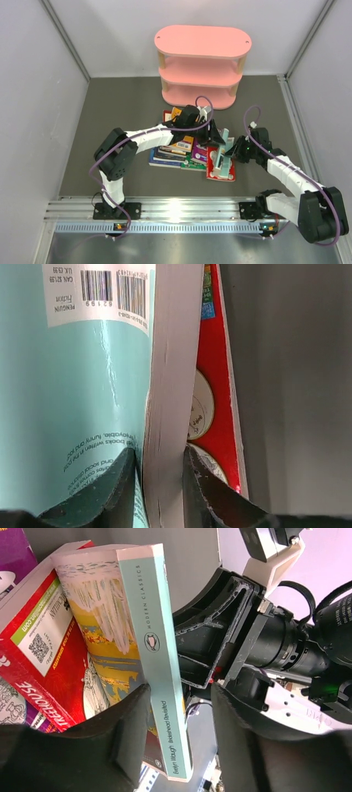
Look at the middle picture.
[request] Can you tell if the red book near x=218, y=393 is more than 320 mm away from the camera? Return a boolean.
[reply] False
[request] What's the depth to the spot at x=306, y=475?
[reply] 153 mm or so.
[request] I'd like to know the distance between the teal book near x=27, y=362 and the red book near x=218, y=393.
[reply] Approximately 95 mm.
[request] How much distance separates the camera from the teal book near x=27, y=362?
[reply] 147 mm, roughly.
